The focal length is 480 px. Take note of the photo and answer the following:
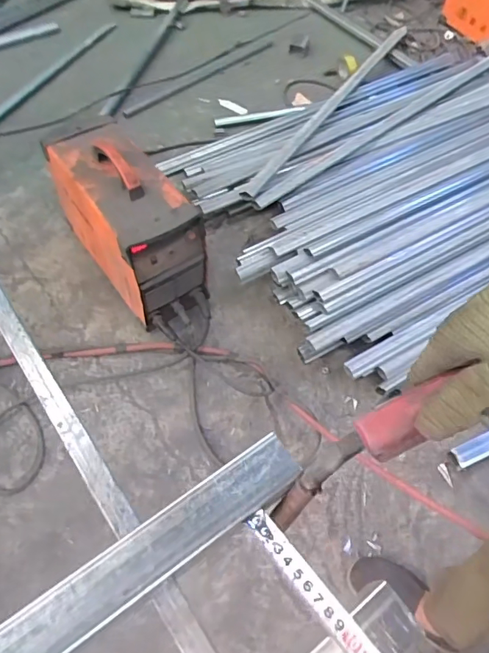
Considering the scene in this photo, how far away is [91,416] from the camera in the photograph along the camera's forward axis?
1140 mm

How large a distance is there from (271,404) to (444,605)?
1.819ft

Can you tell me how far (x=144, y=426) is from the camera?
3.802ft

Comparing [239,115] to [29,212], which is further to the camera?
[239,115]

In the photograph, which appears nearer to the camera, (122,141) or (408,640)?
(408,640)

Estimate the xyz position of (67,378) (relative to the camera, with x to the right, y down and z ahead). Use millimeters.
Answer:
(-426, 124, 1163)

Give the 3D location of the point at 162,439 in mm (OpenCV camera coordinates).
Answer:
(-194, 268, 1142)

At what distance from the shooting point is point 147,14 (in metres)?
2.096

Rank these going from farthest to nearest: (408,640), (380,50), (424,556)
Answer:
1. (380,50)
2. (424,556)
3. (408,640)

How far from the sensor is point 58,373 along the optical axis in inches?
45.68

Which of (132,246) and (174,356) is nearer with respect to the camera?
(132,246)

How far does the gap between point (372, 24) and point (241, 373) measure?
1.825 metres

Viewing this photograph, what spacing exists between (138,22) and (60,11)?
373mm

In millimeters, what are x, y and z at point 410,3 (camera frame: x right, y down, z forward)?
(789, -1531, 2291)

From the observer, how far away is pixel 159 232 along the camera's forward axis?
1.090 meters

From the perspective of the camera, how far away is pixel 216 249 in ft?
4.927

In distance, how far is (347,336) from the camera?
121.5 cm

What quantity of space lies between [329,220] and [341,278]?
0.218 m

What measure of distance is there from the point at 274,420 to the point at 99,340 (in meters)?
0.493

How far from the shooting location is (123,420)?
116.2 centimetres

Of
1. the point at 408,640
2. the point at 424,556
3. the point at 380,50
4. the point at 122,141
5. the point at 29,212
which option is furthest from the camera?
the point at 380,50

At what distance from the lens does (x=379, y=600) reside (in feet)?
1.070

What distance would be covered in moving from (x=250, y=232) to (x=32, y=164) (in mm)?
739
